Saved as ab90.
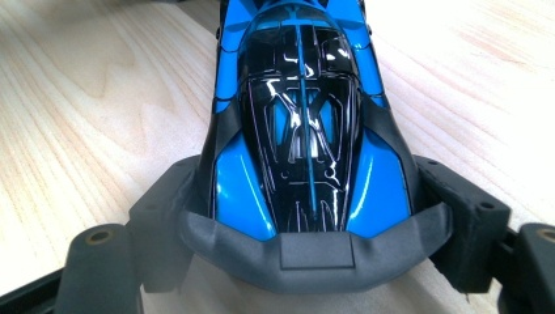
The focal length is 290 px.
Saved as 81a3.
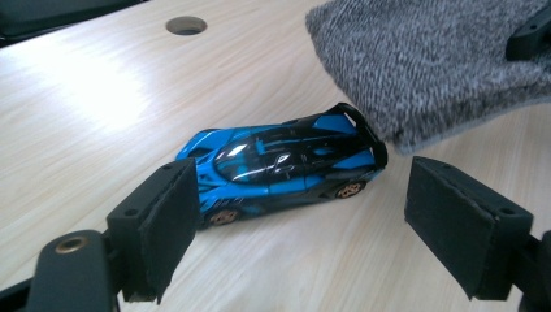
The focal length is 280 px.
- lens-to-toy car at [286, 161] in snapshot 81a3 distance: 18.5 cm
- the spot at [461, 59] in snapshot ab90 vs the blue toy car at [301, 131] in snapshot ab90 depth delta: 7.0 cm
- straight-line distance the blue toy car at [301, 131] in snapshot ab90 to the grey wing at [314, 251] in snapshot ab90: 3.1 cm
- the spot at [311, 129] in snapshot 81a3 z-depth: 20.8 cm
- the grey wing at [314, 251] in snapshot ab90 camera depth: 5.7 cm
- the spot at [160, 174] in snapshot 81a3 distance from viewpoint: 8.7 cm
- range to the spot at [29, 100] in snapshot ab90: 13.5 cm
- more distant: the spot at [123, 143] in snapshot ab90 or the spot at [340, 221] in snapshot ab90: the spot at [123, 143] in snapshot ab90
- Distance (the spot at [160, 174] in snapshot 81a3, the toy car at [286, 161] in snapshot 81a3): 10.7 cm
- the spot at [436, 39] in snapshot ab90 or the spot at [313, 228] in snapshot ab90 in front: the spot at [313, 228] in snapshot ab90
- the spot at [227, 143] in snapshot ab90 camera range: 7.6 cm
